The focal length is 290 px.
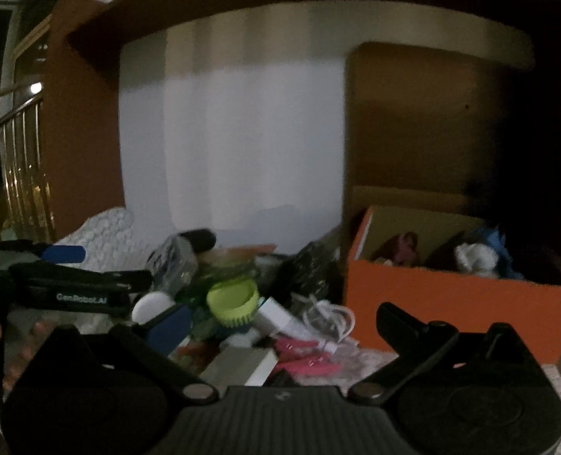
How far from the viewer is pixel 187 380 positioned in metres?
0.059

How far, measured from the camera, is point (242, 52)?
423mm

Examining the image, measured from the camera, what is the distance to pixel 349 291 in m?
0.275

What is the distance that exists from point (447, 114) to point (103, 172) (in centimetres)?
62.3

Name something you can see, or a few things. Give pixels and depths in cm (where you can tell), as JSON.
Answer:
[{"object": "metal railing", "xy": [22, 150]}, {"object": "orange open box", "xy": [456, 304], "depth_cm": 23.7}, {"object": "grey box", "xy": [239, 362], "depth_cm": 22.5}, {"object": "lime green cap", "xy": [233, 299], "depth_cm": 28.8}]

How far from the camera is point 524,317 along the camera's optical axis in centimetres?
21.2

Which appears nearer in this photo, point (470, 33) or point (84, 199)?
point (470, 33)

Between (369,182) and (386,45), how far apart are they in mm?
222

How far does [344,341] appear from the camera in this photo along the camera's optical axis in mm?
280

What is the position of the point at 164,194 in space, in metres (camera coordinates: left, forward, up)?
(0.225, 0.531, 0.067)

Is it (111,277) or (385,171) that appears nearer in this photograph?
(111,277)

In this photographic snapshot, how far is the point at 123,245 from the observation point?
54.2cm

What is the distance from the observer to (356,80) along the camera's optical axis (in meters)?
0.387

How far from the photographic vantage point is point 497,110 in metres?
0.334

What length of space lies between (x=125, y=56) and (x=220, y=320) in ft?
1.839

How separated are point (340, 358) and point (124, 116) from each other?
22.82 inches

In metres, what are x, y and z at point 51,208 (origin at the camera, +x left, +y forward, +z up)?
(0.400, 0.390, 0.040)

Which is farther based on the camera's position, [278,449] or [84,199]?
[84,199]
